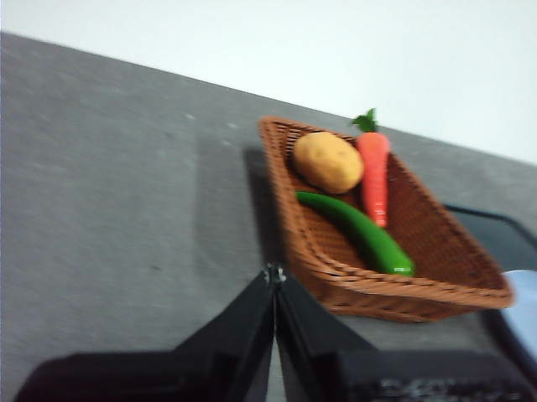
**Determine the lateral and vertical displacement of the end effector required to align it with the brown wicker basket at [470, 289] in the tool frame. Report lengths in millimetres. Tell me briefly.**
Go 147 mm to the right and 91 mm down.

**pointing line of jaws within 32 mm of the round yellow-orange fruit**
No.

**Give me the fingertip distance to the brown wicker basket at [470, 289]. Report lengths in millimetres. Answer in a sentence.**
From the fingertips, the distance to the brown wicker basket comes to 217 mm.

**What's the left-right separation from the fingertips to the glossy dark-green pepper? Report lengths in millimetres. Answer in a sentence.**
The off-center distance of the glossy dark-green pepper from the gripper centerline is 80 mm to the right.

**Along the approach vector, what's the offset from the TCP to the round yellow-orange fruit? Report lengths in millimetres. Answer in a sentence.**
In the pointing direction, the distance still to close between the jaws and the round yellow-orange fruit is 306 mm.

